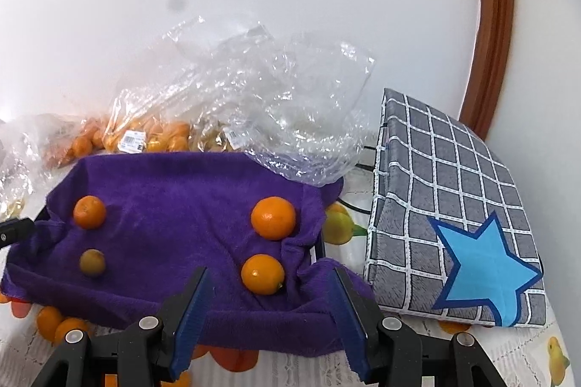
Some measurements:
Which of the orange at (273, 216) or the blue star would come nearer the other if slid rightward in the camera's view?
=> The orange
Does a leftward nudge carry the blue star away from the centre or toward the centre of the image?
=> Toward the centre
